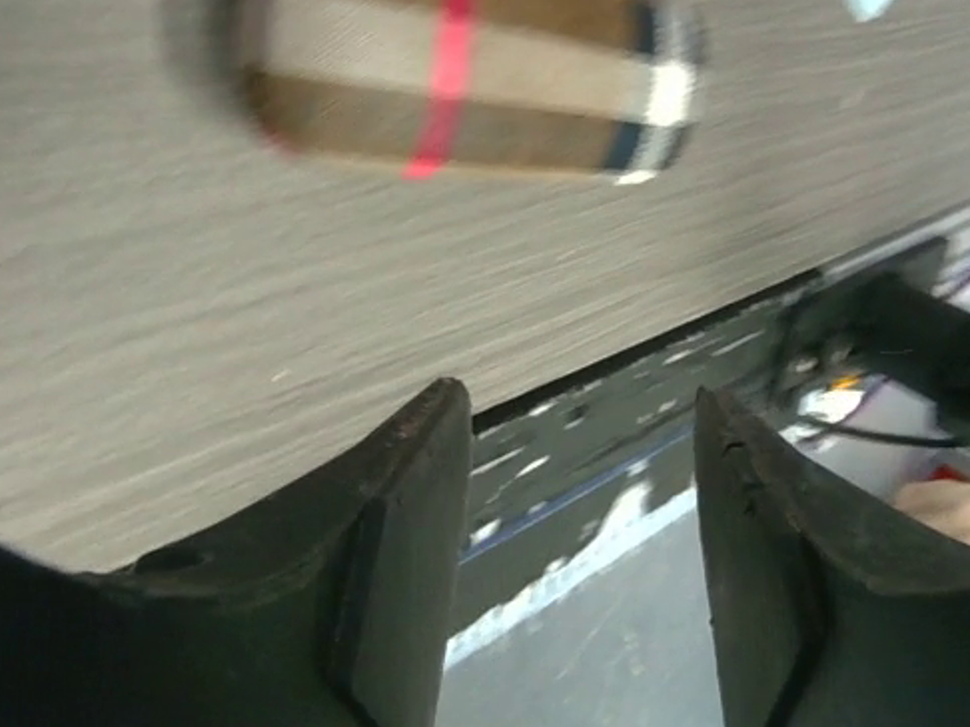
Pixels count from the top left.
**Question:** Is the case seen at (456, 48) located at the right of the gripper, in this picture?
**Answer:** no

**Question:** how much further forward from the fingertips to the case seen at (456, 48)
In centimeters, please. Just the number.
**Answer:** 9.7

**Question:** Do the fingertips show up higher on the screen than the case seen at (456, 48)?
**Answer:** no

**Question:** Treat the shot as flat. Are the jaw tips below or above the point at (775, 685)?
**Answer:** above

